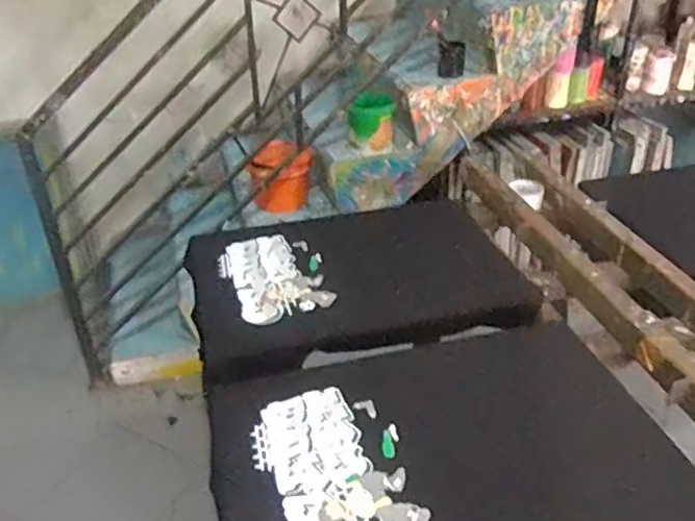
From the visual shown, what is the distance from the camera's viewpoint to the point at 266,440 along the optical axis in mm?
930

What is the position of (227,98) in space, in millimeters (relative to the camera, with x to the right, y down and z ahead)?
(-470, -636, 2594)

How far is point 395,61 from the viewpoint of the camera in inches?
83.62

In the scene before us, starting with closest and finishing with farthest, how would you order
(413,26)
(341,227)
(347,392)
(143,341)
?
(347,392) < (341,227) < (413,26) < (143,341)

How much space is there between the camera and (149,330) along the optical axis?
2.36 m

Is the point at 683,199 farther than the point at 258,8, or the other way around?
the point at 258,8

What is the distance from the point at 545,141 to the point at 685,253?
1132mm

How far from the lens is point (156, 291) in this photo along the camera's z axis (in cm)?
232.4

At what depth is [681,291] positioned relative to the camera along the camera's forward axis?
116.3cm

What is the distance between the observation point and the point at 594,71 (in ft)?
8.22

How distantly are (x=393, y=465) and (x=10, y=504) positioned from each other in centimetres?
160.0

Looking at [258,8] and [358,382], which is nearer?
[358,382]

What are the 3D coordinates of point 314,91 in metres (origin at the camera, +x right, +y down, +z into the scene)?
(-0.107, -0.545, 2.129)

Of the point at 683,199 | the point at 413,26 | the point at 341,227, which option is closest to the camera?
the point at 341,227

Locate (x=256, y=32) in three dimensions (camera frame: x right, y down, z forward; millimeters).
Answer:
(-267, -671, 1950)

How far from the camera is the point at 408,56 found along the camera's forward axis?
213.8 cm

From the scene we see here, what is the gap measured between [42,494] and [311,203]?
1258mm

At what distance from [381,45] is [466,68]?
0.952 feet

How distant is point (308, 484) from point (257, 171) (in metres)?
1.48

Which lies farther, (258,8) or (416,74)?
(416,74)

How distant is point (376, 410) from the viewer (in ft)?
3.23

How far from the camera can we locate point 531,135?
2.57 m

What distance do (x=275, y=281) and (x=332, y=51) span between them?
3.570 ft
